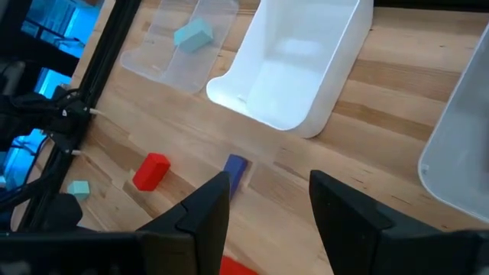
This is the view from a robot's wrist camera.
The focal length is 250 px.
Relative to where the hand is now, is the red block @ (155, 166) left or right? Reply in plain English. -> Relative to my fingers, the red block @ (155, 166) is on my left.
Which direction, left or right, aligns the end effector with the blue block @ (192, 37)? Reply in plain English. -> Relative to the end effector, the blue block @ (192, 37) falls on the left.
What's the gripper-frame vertical offset between the gripper's line and the white bin @ (280, 84)? I need it in cm. Reply in plain English. -> In the gripper frame, the vertical correction needed to align with the white bin @ (280, 84) is 0.5 cm up.
Which side would I find the white bin @ (280, 84) on relative to my fingers, left or right? Reply in plain English. -> In the photo, the white bin @ (280, 84) is found to the right of the gripper.
how far forward must the claw go to be level with the blue block @ (192, 37)
I need it in cm. Reply in plain English. -> The remaining forward travel before the fingers are even with the blue block @ (192, 37) is 34.4 cm.
What depth would a depth sensor at the camera report for the red block @ (155, 166)? I need it in cm. Reply in plain English. -> The red block @ (155, 166) appears at a camera distance of 40.3 cm.
